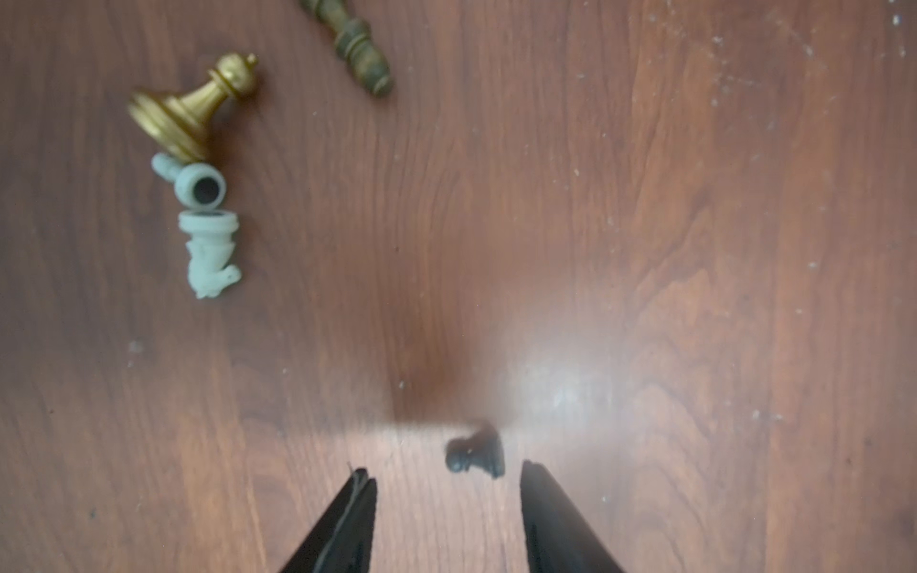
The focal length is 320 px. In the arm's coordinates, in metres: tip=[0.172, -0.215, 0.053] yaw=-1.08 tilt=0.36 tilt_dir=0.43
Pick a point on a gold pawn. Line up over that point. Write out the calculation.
Gold pawn: pixel (173, 120)
Spot straight below the gripper: (451, 399)
Error right in the picture ≈ -0.092 m
Error up in the picture ≈ 0.101 m
Picture right, in the arm's axes = (cos(yaw), sin(yaw)) = (cos(-1.08), sin(-1.08)) = (0.471, -0.882)
Picture up, in the arm's axes = (-sin(yaw), cos(yaw)) = (0.882, 0.471)
Move = error right * picture right + error up * picture up = -0.092 * (0.471, -0.882) + 0.101 * (0.882, 0.471) = (0.046, 0.129) m
New position = tip + move = (0.172, -0.215) + (0.046, 0.129) = (0.218, -0.086) m
Distance to move = sqrt(0.046^2 + 0.129^2) = 0.137 m
Lined up before moving (within 0.02 m)? 0.137 >= 0.02, so no
